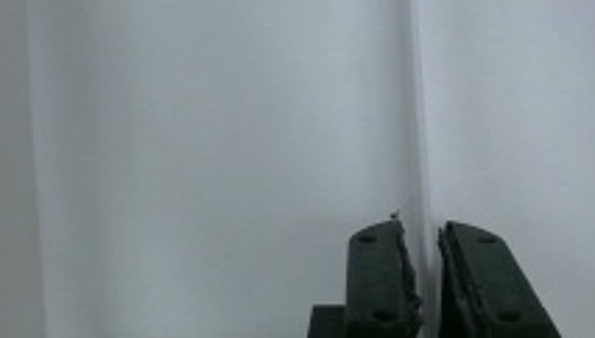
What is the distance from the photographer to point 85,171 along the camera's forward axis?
0.118m

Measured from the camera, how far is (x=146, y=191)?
0.379ft

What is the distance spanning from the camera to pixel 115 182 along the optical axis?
0.117m

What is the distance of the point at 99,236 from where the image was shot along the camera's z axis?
0.382 ft

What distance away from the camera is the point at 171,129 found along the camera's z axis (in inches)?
4.57

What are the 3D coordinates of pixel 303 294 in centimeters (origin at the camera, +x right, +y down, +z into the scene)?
(0.1, 2.3, 11.2)

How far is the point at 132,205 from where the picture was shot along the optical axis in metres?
0.116

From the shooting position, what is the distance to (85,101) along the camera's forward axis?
119 millimetres

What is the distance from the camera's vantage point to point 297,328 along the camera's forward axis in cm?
11.2

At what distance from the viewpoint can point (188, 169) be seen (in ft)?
0.377
